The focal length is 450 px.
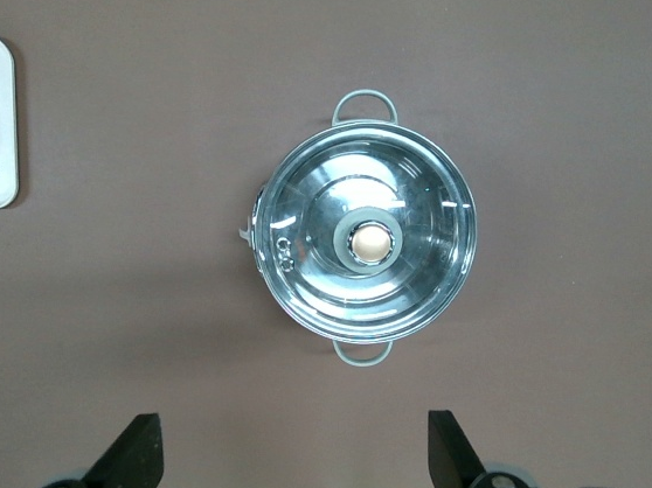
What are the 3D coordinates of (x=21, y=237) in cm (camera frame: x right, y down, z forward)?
(-41.3, -0.9, 60.9)

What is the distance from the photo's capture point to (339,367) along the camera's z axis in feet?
2.11

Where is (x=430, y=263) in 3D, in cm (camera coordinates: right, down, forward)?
(12.5, 2.3, 54.1)

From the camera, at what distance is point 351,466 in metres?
0.66

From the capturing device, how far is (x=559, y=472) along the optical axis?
67.0 cm

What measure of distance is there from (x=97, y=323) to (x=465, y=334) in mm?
519

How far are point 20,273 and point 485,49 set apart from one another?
2.276 ft

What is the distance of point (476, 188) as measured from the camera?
0.61 meters

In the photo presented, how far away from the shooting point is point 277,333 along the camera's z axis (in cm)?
63.4

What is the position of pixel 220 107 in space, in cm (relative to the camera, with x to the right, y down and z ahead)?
(-13.8, -17.8, 59.4)

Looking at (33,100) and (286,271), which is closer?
(286,271)

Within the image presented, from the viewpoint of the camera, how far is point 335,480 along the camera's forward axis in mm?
665

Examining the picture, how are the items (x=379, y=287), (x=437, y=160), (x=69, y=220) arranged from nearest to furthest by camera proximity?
1. (x=437, y=160)
2. (x=379, y=287)
3. (x=69, y=220)

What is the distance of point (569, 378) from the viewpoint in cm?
65.2

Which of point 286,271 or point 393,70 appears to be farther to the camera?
point 393,70

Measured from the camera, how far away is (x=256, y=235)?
0.51 m

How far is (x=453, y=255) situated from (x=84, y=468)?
611 millimetres

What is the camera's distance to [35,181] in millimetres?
600

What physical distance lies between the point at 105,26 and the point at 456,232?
0.51 metres

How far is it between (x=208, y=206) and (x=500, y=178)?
15.59 inches

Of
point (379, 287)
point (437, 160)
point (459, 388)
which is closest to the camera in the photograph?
point (437, 160)

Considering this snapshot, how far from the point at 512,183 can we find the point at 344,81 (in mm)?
265

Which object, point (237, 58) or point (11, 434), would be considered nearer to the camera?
point (237, 58)
